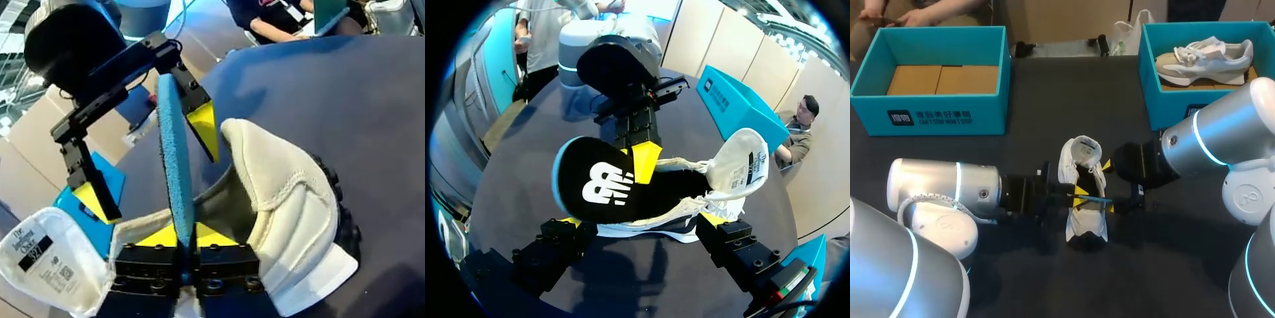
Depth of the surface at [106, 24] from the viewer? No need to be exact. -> About 4in from the camera.
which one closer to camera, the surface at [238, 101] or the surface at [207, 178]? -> The surface at [207, 178] is closer.
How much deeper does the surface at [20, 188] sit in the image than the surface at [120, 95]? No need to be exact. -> I'd say 56in.
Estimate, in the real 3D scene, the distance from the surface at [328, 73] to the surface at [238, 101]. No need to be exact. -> Roughly 8in in a straight line.
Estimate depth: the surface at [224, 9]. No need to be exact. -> Depth: 64in.
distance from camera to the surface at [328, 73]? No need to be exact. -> About 11in from the camera.
